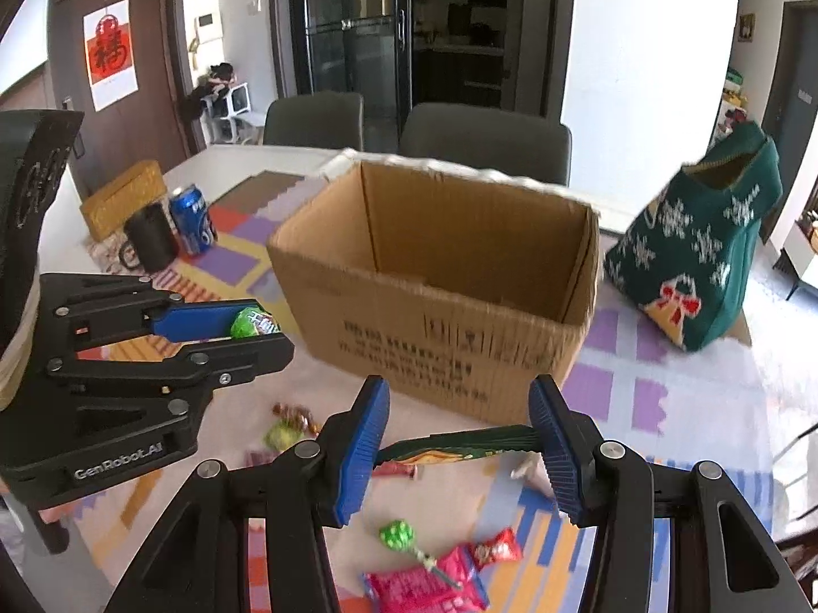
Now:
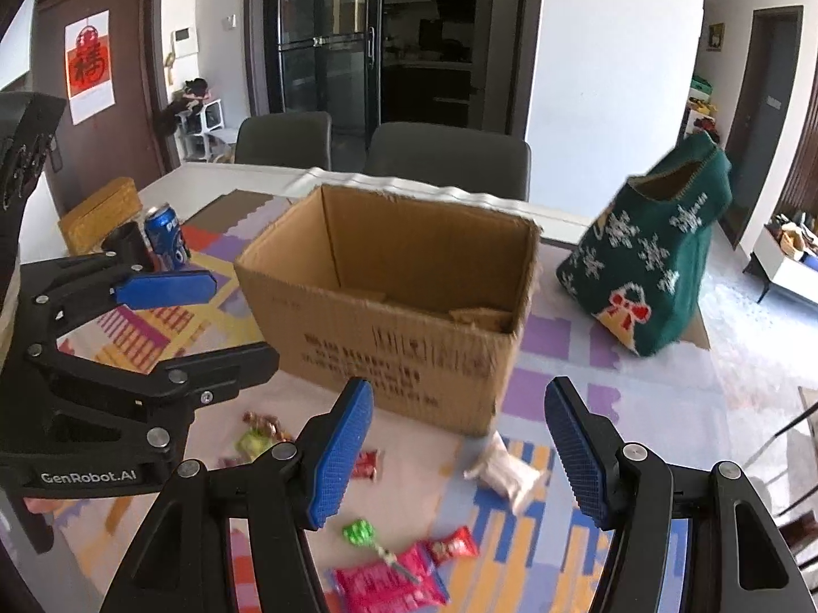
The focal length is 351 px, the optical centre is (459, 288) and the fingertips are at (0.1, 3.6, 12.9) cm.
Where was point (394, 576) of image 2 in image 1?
[433, 582]
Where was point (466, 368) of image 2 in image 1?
[525, 362]
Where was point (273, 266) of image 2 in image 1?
[309, 248]
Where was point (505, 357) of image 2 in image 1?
[571, 351]
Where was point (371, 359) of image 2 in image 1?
[419, 349]
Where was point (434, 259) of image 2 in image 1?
[482, 243]
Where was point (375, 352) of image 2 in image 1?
[424, 342]
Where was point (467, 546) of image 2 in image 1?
[511, 549]
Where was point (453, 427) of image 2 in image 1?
[502, 424]
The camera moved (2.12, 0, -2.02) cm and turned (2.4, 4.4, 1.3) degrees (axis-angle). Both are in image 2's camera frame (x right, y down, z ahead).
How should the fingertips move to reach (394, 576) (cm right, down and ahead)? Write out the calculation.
Match in image 1: (433, 582)
Lens distortion: significant, but it mostly cancels in the depth
Without the rotation = (433, 582) rotated by (-2.4, -4.4, -1.3) degrees = (411, 611)
Parallax in y = 611 - 576 = 35 px
Pixels from centre = 611 - 288 = 323 px
Depth = (focal length * move down - pixels from centre * move ahead) / parallax = (351 * 0 - 323 * (-2.02)) / 35 = (0 - (-652.46)) / 35 = 652.46 / 35 = 18.6 cm
Right of the camera ≈ -4.7 cm
Down from the camera ≈ 20.9 cm
From the fingertips = (right, down, depth) - fingertips = (-4.7, 20.9, 18.6) - (0.1, 3.6, 12.9) = (-4.8, 17.3, 5.7) cm
Would closing now pinch that exact spot? no
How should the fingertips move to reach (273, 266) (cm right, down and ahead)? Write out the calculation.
Match in image 1: (309, 248)
Lens distortion: too large to triangulate
Depth ≈ 29.8 cm
Right of the camera ≈ -17.6 cm
Down from the camera ≈ -2.1 cm
From the fingertips = (right, down, depth) - fingertips = (-17.6, -2.1, 29.8) - (0.1, 3.6, 12.9) = (-17.7, -5.7, 16.9) cm
Would closing now pinch that exact spot? no
